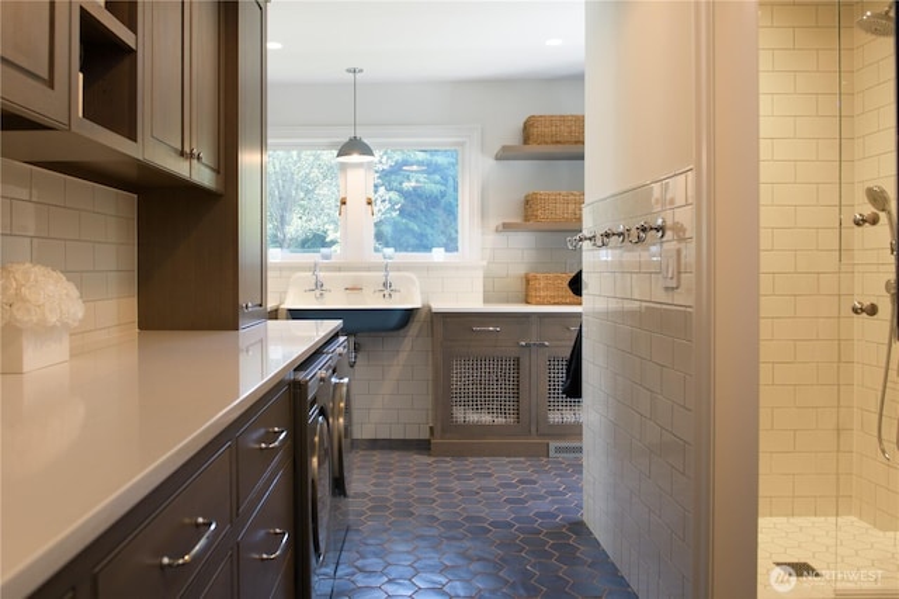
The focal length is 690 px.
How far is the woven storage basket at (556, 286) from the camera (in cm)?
439.5
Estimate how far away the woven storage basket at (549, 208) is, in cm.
435.9
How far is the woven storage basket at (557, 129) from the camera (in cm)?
433.2
